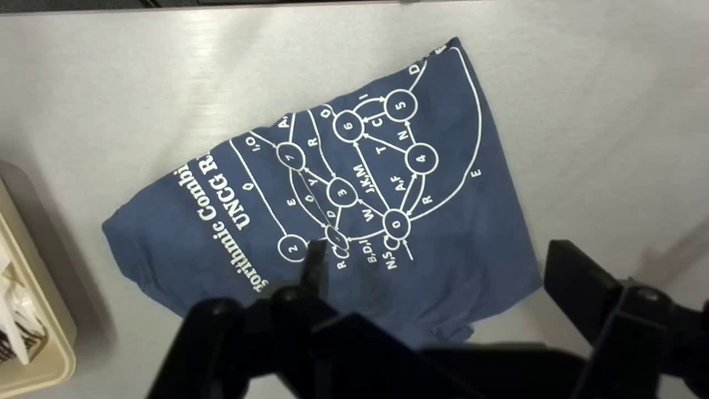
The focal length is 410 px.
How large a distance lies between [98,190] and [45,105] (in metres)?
0.081

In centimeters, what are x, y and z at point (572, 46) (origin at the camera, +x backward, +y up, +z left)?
(-33.9, 12.9, -18.0)

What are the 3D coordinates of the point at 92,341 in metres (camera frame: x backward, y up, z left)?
(-0.408, -0.141, 0.264)

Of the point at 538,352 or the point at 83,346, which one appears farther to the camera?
the point at 83,346

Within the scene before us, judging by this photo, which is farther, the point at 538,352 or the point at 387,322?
the point at 387,322

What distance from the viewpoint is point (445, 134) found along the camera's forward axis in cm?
33.9

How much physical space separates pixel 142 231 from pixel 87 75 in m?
0.138

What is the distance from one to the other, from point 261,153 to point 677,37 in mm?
360

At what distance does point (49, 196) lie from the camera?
36.9 cm

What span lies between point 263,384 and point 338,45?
1.104 feet

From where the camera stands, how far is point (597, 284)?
0.412ft

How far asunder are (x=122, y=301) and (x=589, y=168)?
0.455 metres

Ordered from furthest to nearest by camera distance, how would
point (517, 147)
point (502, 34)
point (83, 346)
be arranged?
point (83, 346) → point (517, 147) → point (502, 34)

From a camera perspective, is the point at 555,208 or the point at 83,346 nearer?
the point at 555,208

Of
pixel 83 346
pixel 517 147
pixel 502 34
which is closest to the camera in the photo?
pixel 502 34

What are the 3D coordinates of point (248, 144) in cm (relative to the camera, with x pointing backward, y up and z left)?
(-34.1, 4.7, 9.1)

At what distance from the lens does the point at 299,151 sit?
1.075 ft

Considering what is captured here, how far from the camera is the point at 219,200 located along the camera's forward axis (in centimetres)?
35.3

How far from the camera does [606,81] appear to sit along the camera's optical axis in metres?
0.346

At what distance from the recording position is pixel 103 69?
1.115 ft

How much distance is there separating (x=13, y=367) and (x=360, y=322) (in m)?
0.459

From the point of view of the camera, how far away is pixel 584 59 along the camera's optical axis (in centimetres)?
34.2

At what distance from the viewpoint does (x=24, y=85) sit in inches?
13.51
